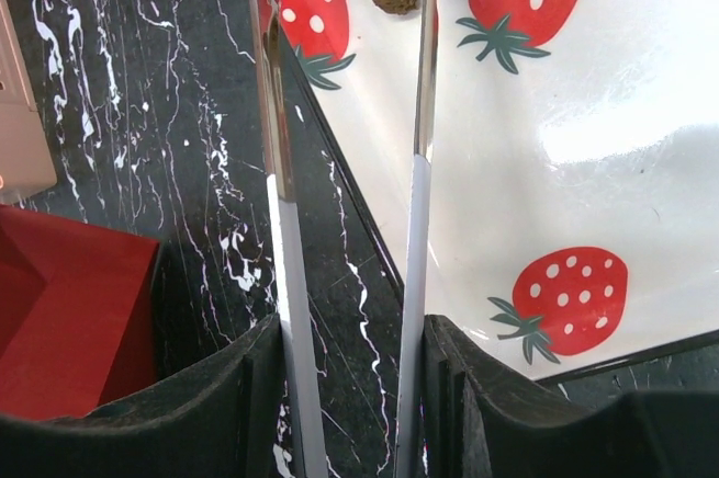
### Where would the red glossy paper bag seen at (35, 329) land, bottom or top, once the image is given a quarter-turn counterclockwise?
bottom

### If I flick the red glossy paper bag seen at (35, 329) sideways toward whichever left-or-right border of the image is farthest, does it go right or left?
right

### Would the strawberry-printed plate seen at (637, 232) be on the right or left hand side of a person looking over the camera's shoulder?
right

